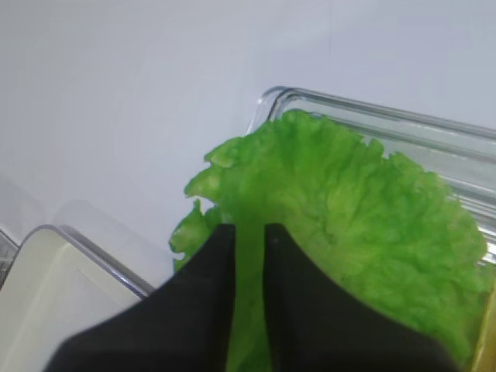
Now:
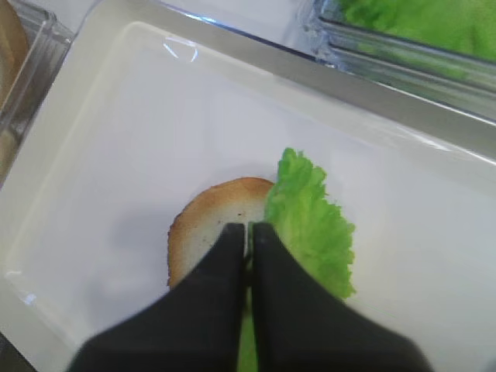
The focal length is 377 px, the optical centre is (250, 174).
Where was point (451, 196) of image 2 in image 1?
out of view
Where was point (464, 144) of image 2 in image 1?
out of view
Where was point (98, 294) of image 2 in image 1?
out of view
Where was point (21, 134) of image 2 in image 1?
out of view
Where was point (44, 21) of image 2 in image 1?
out of view
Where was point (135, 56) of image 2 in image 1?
[68, 278]
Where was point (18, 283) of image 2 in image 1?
out of view
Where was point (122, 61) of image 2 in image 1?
[56, 282]
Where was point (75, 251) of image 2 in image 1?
out of view
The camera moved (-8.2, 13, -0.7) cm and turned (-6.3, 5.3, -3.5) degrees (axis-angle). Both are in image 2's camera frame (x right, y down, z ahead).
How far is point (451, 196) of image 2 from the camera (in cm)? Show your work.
Same point in image 1: out of view, so can't triangulate
Depth ≈ 19.8 cm
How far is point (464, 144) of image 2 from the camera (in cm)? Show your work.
Same point in image 1: out of view, so can't triangulate
Depth ≈ 19.7 cm
